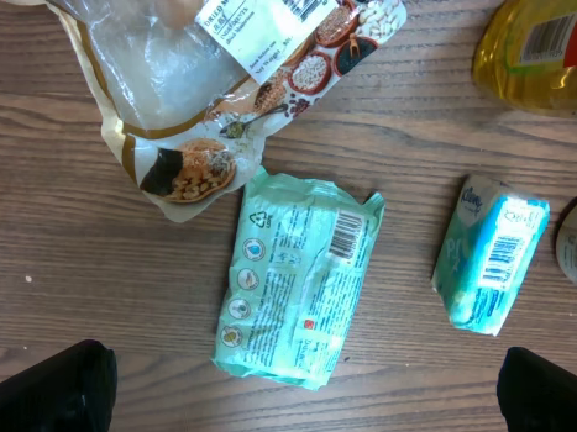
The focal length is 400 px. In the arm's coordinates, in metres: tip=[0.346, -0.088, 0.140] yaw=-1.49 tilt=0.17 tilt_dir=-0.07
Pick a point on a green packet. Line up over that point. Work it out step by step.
Green packet: pixel (307, 232)
Where the gripper would land: (296, 219)
Offset right in the picture: about 0.006 m
Offset up in the picture: about -0.008 m
Picture right, in the arm's axes = (cos(yaw), sin(yaw)) = (cos(-1.49), sin(-1.49)) = (0.081, -0.997)
Picture up, in the arm's axes = (-sin(yaw), cos(yaw)) = (0.997, 0.081)
Move = offset right * picture right + offset up * picture up = 0.006 * (0.081, -0.997) + (-0.008) * (0.997, 0.081) = (-0.007, -0.007) m
Goal = tip + move = (0.346, -0.088) + (-0.007, -0.007) = (0.339, -0.095) m
Length of the move = sqrt((-0.007)^2 + (-0.007)^2) = 0.010 m
Lined up before moving (within 0.02 m)? 0.010 < 0.02, so yes
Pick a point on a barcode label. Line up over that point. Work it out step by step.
Barcode label: pixel (347, 232)
Where the gripper would land: (296, 219)
Offset right in the picture: about 0.028 m
Offset up in the picture: about -0.008 m
Picture right, in the arm's axes = (cos(yaw), sin(yaw)) = (cos(-1.49), sin(-1.49)) = (0.081, -0.997)
Picture up, in the arm's axes = (-sin(yaw), cos(yaw)) = (0.997, 0.081)
Move = offset right * picture right + offset up * picture up = 0.028 * (0.081, -0.997) + (-0.008) * (0.997, 0.081) = (-0.006, -0.029) m
Goal = tip + move = (0.346, -0.088) + (-0.006, -0.029) = (0.340, -0.117) m
Length of the move = sqrt((-0.006)^2 + (-0.029)^2) = 0.030 m
Lined up before moving (within 0.02 m)? 0.030 >= 0.02, so no
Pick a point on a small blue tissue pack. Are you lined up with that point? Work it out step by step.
Small blue tissue pack: pixel (502, 216)
Where the gripper would land: (296, 219)
Offset right in the picture: about 0.096 m
Offset up in the picture: about 0.009 m
Picture right, in the arm's axes = (cos(yaw), sin(yaw)) = (cos(-1.49), sin(-1.49)) = (0.081, -0.997)
Picture up, in the arm's axes = (-sin(yaw), cos(yaw)) = (0.997, 0.081)
Move = offset right * picture right + offset up * picture up = 0.096 * (0.081, -0.997) + 0.009 * (0.997, 0.081) = (0.017, -0.095) m
Goal = tip + move = (0.346, -0.088) + (0.017, -0.095) = (0.363, -0.183) m
Length of the move = sqrt(0.017^2 + (-0.095)^2) = 0.097 m
Lined up (within 0.02 m)? 0.097 >= 0.02, so no
